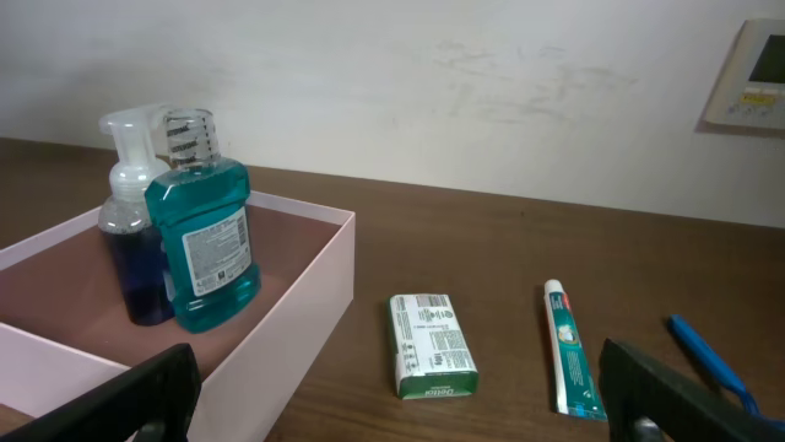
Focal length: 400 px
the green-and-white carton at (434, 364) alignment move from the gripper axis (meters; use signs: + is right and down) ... [0.03, 0.14]
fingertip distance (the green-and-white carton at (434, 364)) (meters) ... 0.20
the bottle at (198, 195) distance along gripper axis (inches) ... 7
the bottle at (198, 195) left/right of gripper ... left
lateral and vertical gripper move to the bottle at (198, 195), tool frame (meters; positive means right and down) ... [-0.14, 0.03]
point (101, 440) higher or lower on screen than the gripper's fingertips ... lower
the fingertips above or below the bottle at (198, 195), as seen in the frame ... below
